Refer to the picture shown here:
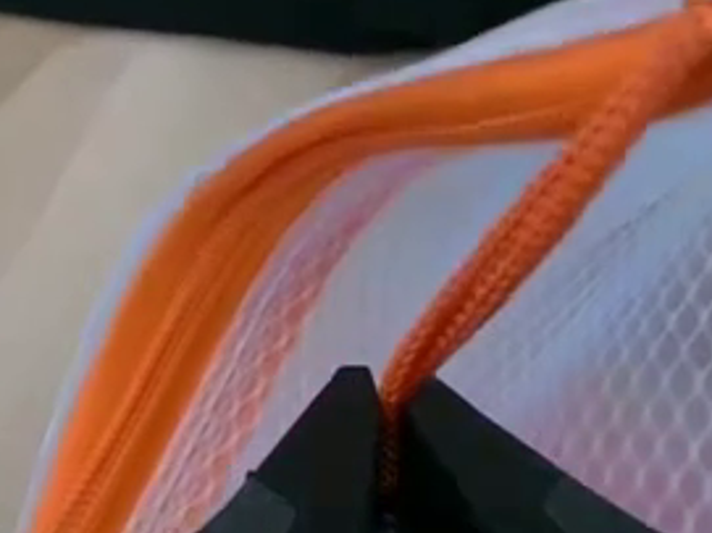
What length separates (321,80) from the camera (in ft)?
0.658

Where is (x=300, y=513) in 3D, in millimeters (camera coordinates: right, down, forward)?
(-4, 20, 68)

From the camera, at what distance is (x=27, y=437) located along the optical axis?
174 mm

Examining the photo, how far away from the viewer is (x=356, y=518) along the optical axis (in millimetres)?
67

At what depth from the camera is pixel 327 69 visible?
20.1 centimetres

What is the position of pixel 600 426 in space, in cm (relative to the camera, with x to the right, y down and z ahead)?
(3.7, 2.4, 13.3)

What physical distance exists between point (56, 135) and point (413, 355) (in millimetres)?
125

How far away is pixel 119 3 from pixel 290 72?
4.3 centimetres

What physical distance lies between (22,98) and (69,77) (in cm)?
1.2

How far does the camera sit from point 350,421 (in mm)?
87

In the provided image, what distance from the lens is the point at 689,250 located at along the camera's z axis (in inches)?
5.29

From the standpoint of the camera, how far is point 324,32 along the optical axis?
202 millimetres

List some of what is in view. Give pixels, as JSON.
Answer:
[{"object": "orange zipper cord", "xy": [524, 242]}]

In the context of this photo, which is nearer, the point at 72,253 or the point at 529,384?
the point at 529,384

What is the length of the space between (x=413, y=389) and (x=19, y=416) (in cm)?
11.1

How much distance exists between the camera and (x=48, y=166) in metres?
0.187
